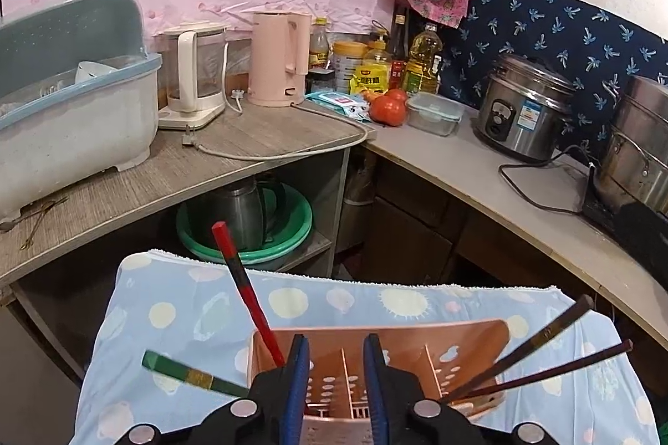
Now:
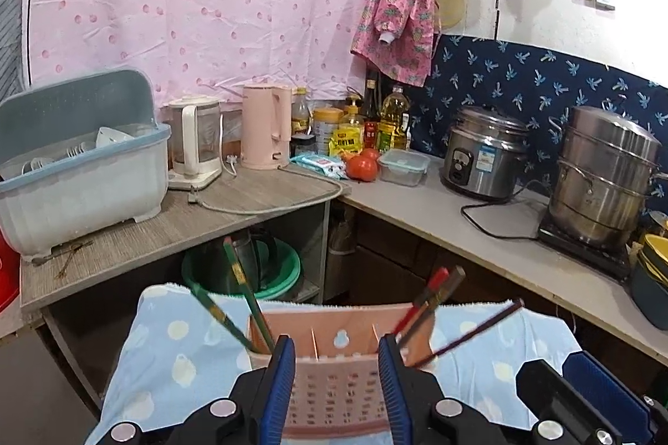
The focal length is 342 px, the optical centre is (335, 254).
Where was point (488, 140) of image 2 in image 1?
[532, 94]
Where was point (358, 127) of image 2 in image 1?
[385, 65]
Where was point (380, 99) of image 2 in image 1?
[407, 37]
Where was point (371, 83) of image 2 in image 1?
[401, 19]
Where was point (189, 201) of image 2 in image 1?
[183, 143]
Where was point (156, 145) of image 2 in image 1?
[141, 78]
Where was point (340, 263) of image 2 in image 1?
[356, 214]
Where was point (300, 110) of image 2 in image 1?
[319, 42]
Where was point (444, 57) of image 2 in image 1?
[483, 0]
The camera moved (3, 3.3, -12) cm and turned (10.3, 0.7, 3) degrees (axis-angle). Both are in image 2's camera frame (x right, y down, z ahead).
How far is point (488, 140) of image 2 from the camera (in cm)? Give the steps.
In image 1: (532, 94)
Lens distortion: too large to triangulate
Estimated depth ~ 85.6 cm
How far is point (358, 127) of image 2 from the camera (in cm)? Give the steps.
In image 1: (385, 65)
Lens distortion: too large to triangulate
Estimated depth ~ 103.9 cm
